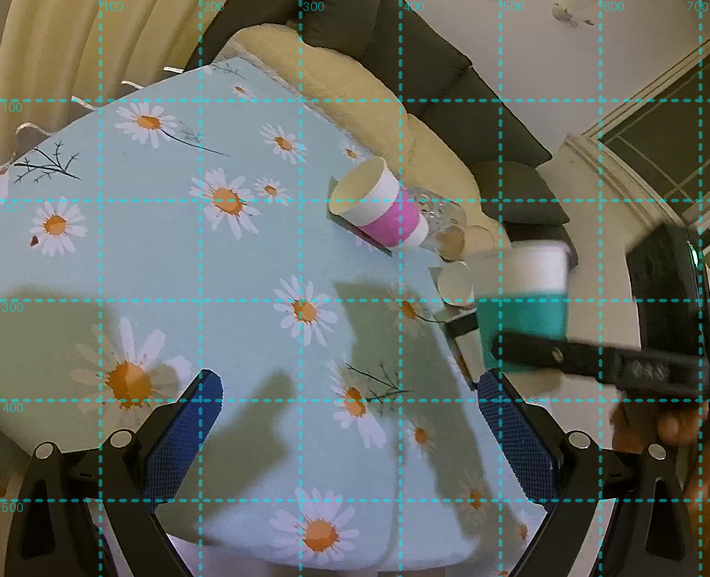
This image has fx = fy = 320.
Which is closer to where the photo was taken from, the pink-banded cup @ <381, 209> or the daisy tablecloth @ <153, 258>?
The daisy tablecloth
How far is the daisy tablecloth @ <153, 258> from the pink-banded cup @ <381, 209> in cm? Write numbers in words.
Twenty centimetres
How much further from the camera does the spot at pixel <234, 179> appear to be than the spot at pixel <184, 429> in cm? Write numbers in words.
Sixteen centimetres
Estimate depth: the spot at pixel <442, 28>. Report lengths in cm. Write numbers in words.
Ninety-six centimetres
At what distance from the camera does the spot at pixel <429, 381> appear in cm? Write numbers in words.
Twenty-nine centimetres
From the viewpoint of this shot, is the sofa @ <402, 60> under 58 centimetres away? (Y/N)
N
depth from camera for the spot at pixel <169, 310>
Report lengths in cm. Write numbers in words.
Sixteen centimetres
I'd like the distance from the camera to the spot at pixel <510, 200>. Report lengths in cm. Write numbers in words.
Ninety-eight centimetres
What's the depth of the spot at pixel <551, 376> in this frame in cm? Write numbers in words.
Seventeen centimetres
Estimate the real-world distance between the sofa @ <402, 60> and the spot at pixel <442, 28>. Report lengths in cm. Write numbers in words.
Thirty-one centimetres
